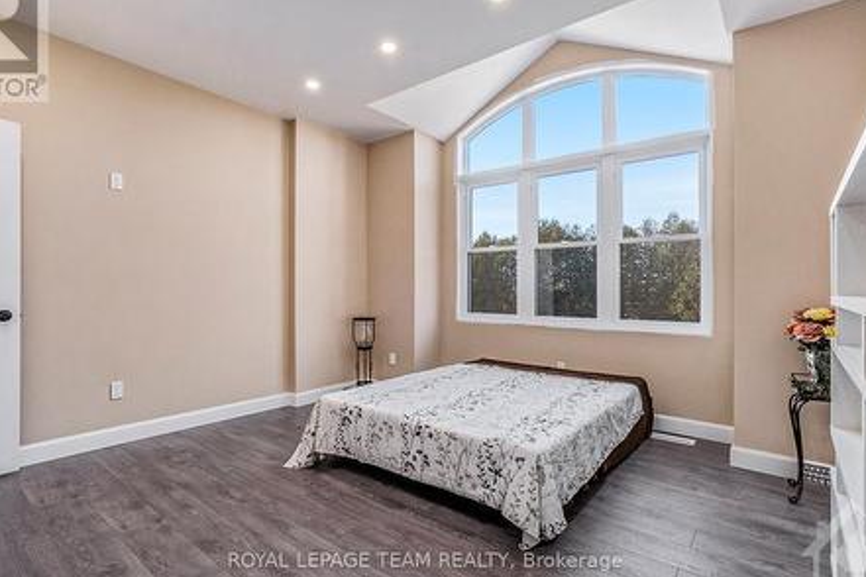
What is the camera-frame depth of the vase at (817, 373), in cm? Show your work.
Opposite edges: (817, 346), (820, 395)
Physical size parallel to the image plane ≈ 26.2 cm
Apparent size = √((820 − 817)² + (395 − 346)²) = 49 px
Focal length ≈ 440 px
Depth = focal length × physical size ÷ apparent size = 440 × 26.2 ÷ 49 = 235.3 cm
